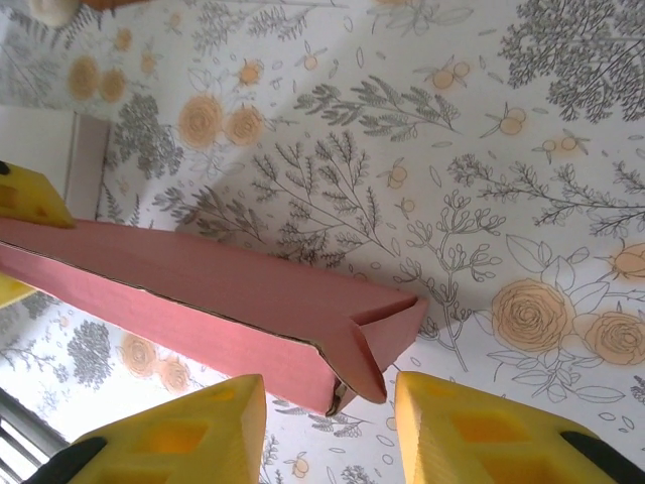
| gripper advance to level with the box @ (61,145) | 25.3 cm |
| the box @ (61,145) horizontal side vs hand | left |
